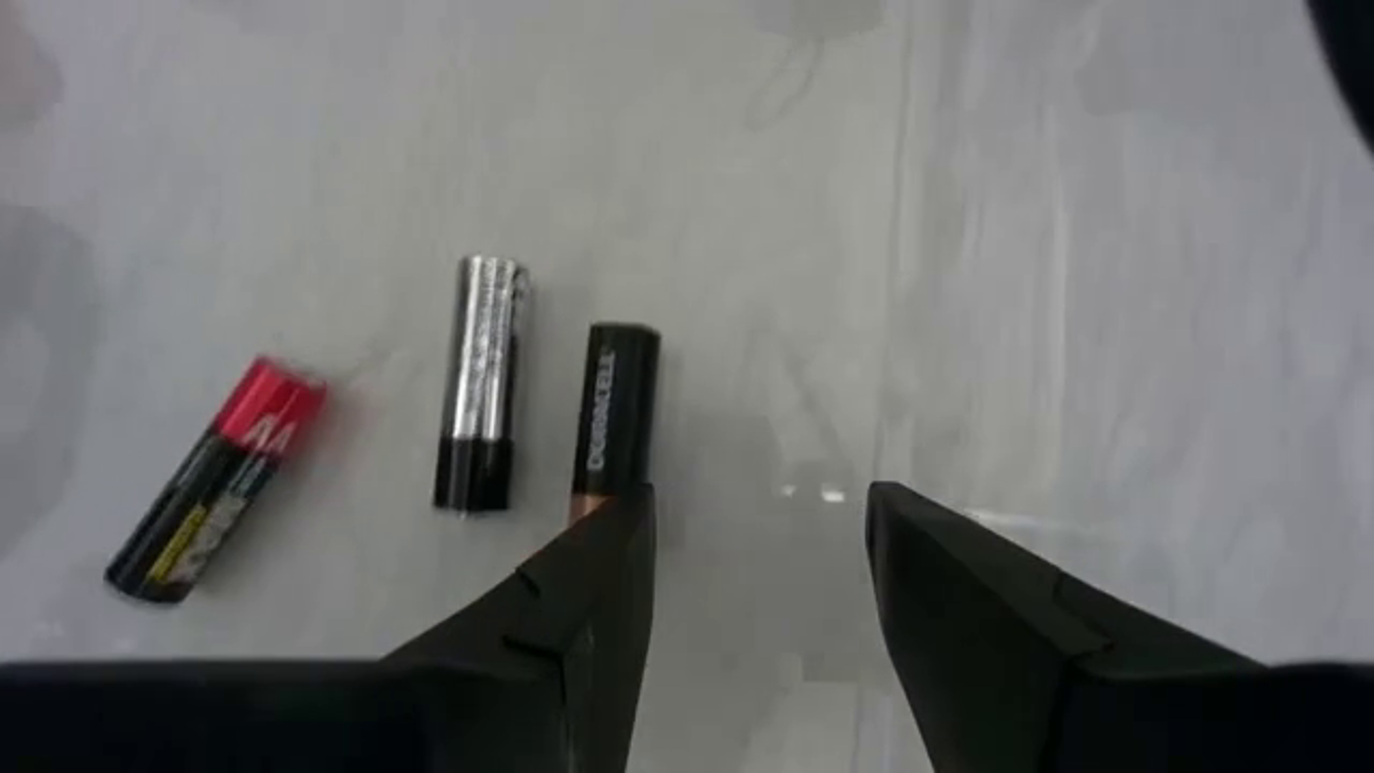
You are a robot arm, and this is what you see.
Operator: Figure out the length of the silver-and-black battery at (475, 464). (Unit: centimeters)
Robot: close to 4.8 cm
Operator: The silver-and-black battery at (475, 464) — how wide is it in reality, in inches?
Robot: I'd say 0.5 in.
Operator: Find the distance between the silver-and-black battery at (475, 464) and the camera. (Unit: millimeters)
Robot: Close to 128 mm.
